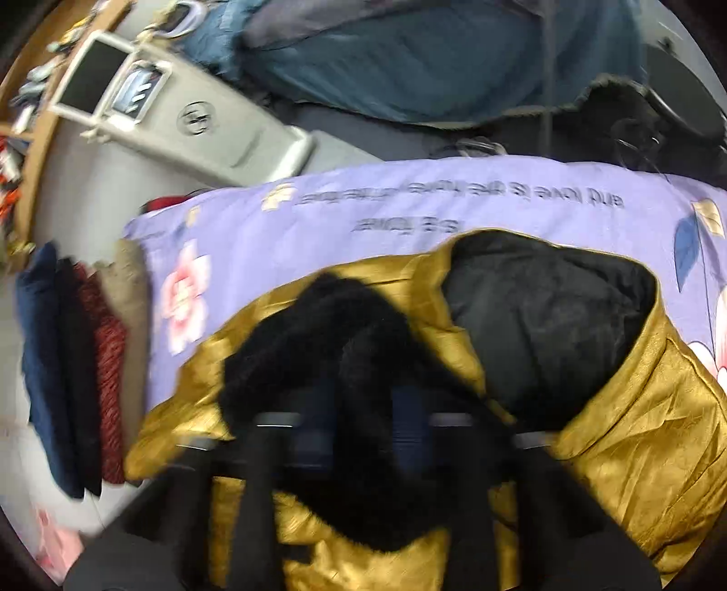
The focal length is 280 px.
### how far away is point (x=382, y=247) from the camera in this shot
Point (x=382, y=247) sits about 0.215 m away.

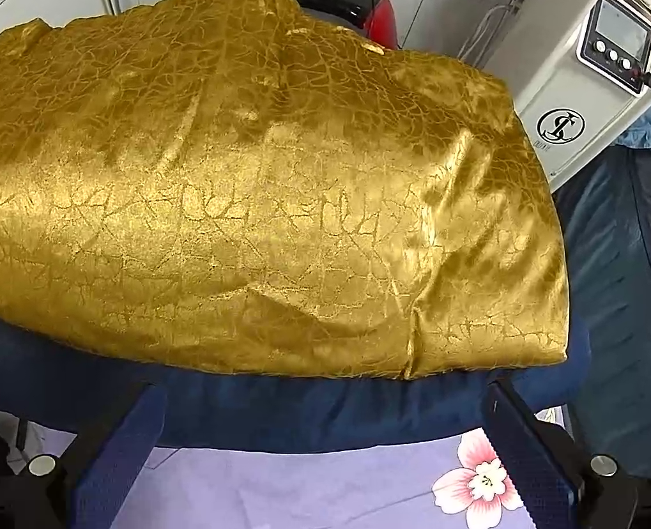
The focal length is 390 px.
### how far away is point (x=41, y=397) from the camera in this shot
Point (x=41, y=397) sits about 0.170 m away.

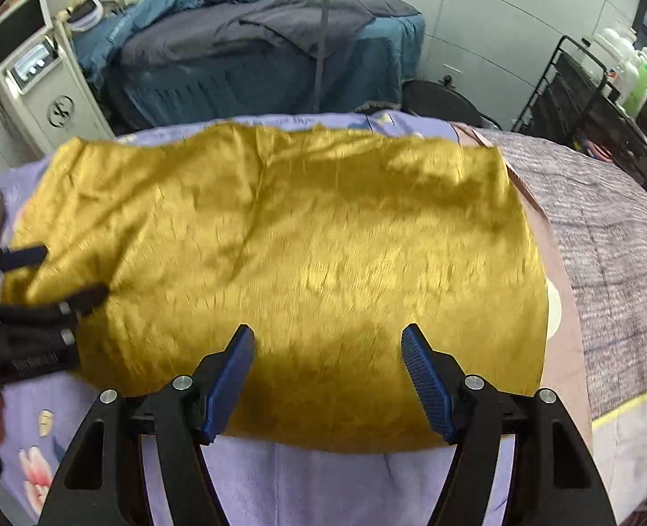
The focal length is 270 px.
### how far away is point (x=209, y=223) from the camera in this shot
Point (x=209, y=223) sits about 0.169 m away.

